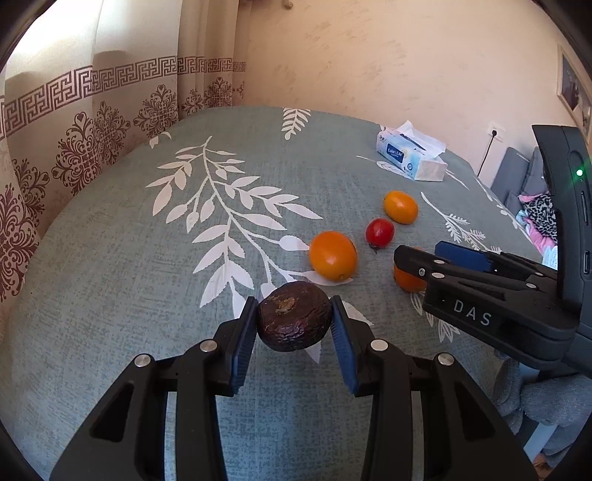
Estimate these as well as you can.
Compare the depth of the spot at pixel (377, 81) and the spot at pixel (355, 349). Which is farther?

the spot at pixel (377, 81)

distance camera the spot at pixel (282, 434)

0.094 metres

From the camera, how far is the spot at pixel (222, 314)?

0.148 metres

